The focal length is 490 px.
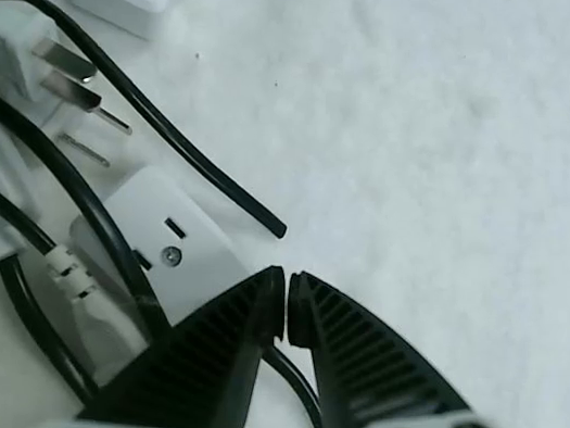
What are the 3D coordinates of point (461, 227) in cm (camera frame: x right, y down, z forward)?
(6.0, 0.5, 16.2)

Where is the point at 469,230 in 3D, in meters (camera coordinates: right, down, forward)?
(0.062, 0.006, 0.162)

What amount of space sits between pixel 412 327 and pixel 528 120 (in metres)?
0.085

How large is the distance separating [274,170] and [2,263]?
8.1 centimetres

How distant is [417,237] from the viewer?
16.0 cm

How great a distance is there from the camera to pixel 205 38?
0.166m

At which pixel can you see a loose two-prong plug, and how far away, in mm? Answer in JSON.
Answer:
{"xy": [73, 95], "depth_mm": 141}

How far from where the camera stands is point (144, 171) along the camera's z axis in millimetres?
136

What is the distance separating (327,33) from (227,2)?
35mm

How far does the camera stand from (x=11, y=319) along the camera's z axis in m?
0.147

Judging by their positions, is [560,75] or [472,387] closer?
[472,387]

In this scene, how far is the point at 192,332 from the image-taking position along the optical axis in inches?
4.17

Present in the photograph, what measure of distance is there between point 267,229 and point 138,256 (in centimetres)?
4.1

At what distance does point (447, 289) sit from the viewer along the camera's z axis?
158mm

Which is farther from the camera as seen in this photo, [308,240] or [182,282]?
[308,240]

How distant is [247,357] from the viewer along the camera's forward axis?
0.105 meters

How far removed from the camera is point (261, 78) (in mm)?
165

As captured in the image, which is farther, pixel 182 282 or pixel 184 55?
pixel 184 55
